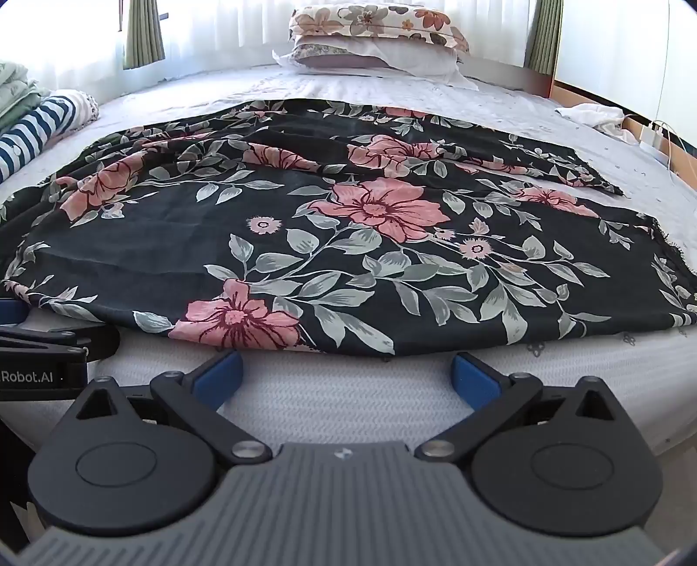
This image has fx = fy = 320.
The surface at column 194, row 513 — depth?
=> Estimated at 1.5 in.
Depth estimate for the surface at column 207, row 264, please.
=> 7.7 in or so.
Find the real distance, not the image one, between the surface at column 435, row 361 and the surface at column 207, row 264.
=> Estimated: 5.8 in.
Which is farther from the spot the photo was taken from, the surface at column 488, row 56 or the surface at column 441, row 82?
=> It's the surface at column 488, row 56.
